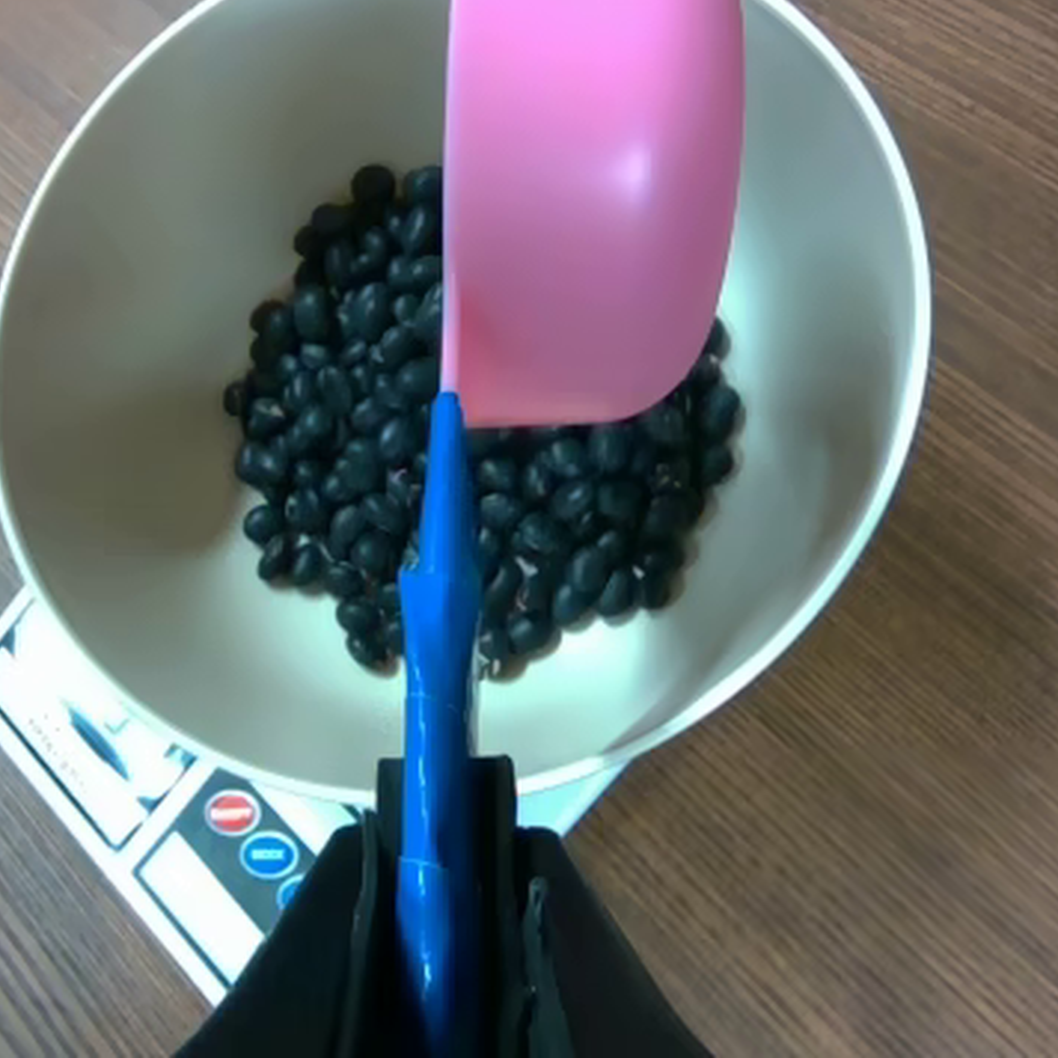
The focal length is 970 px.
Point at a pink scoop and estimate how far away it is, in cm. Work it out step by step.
Position in the image: (595, 72)
Endpoints: (447, 208), (732, 208)
Span in the image = 732 − 447 = 285 px
Actual span ≈ 3.5 cm
Distance = focal length × actual span / span in the image = 970 × 3.5 / 285 = 11.9 cm
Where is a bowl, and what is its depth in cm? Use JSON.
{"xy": [277, 93], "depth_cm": 21.1}
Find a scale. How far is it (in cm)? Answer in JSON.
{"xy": [200, 839], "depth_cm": 24.2}
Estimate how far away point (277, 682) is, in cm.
19.7
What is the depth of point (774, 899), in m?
0.23
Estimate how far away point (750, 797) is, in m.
0.23
